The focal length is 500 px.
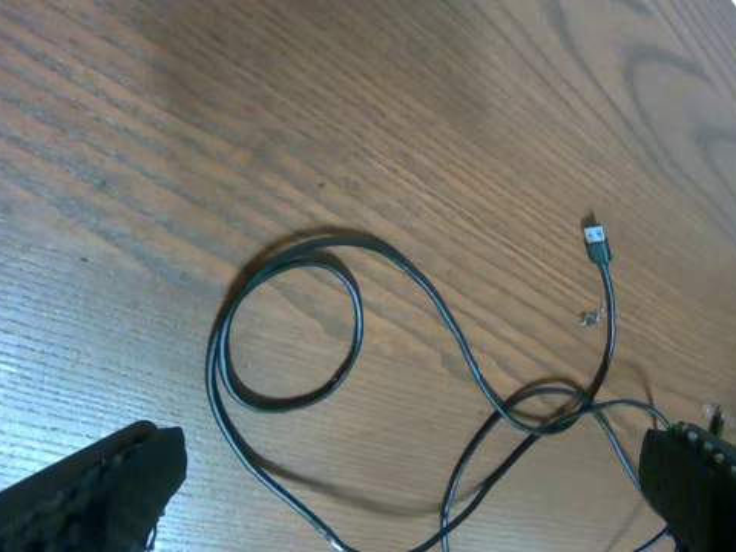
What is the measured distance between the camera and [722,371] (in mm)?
441

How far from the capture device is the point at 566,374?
35.2cm

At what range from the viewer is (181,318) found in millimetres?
239

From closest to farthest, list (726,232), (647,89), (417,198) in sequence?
(417,198) < (647,89) < (726,232)

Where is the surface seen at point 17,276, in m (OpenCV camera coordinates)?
(-0.139, 0.000, 0.212)

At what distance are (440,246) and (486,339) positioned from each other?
0.237 feet

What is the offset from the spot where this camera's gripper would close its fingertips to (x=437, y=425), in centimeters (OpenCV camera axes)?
(3.6, 6.0, 21.6)

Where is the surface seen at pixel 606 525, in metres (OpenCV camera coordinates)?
(0.202, 0.211, 0.401)

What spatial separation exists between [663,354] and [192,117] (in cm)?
39.3

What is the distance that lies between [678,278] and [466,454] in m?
0.24

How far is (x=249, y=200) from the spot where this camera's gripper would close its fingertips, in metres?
0.18

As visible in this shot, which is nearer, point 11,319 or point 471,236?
point 11,319

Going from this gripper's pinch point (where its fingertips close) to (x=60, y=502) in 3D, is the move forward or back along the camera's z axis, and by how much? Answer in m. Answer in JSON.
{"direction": "back", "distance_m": 0.023}

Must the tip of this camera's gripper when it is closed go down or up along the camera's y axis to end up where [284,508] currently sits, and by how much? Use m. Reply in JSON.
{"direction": "down", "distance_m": 0.093}

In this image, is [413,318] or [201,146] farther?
[413,318]

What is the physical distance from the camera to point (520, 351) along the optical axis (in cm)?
33.0

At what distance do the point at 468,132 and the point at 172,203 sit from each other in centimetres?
16.4

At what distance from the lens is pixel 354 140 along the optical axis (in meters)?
0.26

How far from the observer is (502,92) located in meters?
0.29

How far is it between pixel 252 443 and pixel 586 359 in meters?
0.24

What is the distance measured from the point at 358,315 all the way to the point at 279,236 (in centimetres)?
6.0

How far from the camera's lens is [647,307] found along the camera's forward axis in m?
0.38

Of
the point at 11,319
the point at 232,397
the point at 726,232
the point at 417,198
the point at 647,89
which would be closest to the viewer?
the point at 11,319

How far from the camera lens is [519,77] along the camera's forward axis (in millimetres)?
295

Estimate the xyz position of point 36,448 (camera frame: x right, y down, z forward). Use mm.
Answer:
(-140, 73, 224)

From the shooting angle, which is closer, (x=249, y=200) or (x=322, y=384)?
(x=249, y=200)

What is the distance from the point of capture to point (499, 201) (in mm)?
303
